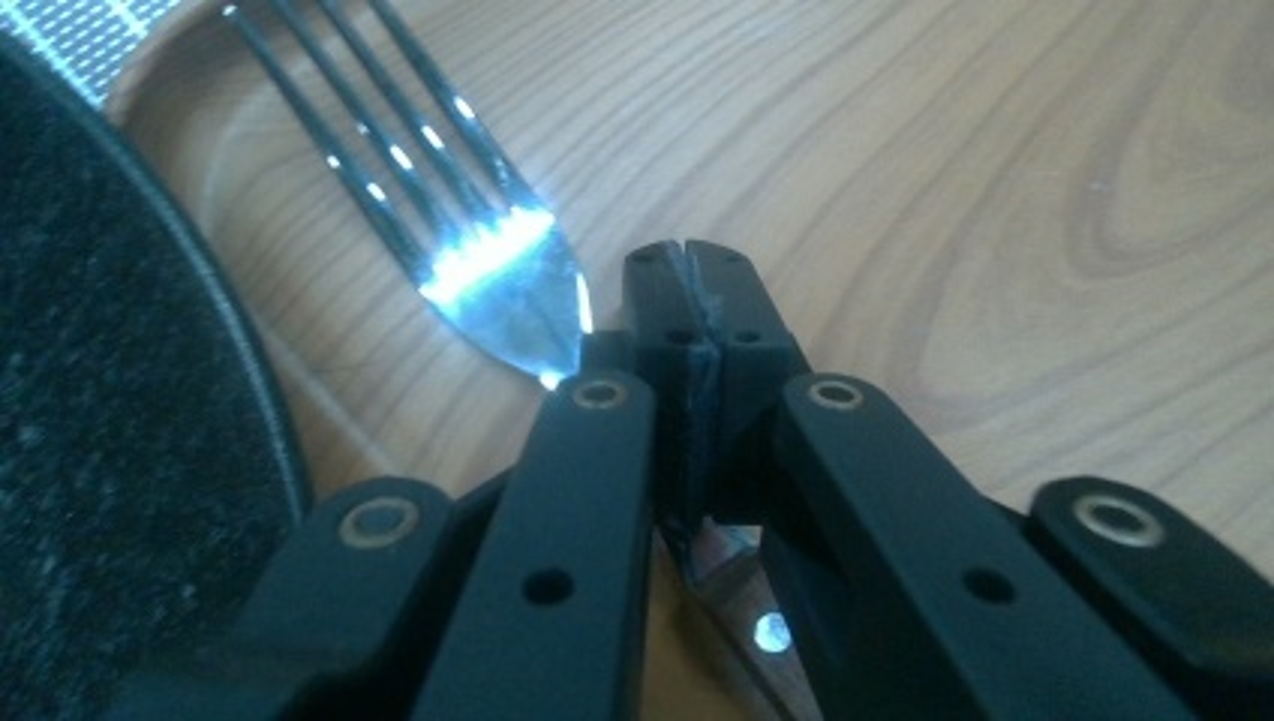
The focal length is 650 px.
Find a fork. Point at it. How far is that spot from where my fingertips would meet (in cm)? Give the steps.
Where the fingertips would meet: pixel (665, 332), depth ≈ 10.8 cm
Fork: pixel (494, 268), depth ≈ 10.3 cm
Forward = object depth − fingertip depth = 10.3 − 10.8 = -0.5 cm
Right of the fingertips ≈ -2.7 cm
Down from the fingertips ≈ -1.0 cm
Distance = √(forward² + right² + down²) = √((-0.5)² + (-2.7)² + (-1.0)²) = 2.9 cm
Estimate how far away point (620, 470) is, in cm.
6.7
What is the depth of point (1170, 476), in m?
0.12
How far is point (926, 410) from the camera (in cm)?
11.2
